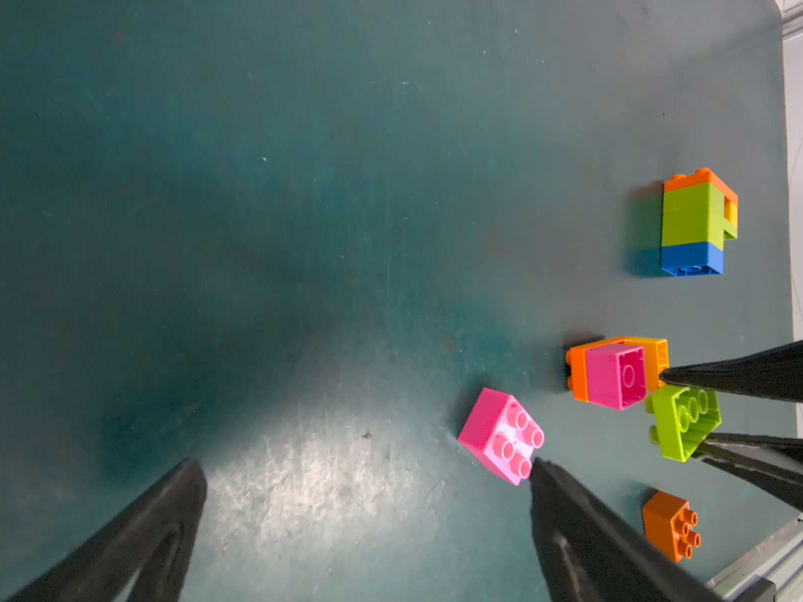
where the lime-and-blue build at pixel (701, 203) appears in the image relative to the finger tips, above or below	Above.
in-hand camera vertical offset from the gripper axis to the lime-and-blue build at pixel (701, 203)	Up 2.5 cm.
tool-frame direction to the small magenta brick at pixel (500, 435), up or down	Down.
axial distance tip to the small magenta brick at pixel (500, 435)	5.5 cm.
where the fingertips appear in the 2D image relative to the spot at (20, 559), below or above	Above.
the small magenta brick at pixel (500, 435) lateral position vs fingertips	Right 6.4 cm.
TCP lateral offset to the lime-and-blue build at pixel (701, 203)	Right 26.9 cm.
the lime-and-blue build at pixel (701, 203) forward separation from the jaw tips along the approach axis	21.1 cm.
